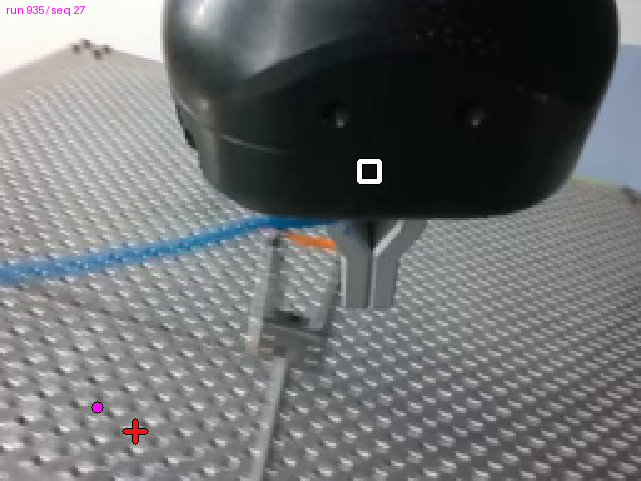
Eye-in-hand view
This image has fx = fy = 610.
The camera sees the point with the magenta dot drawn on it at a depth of 34.0 cm.
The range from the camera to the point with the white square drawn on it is 9.3 cm.
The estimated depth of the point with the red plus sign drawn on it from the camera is 33.1 cm.
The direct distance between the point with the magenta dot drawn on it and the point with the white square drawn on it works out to 29.8 cm.
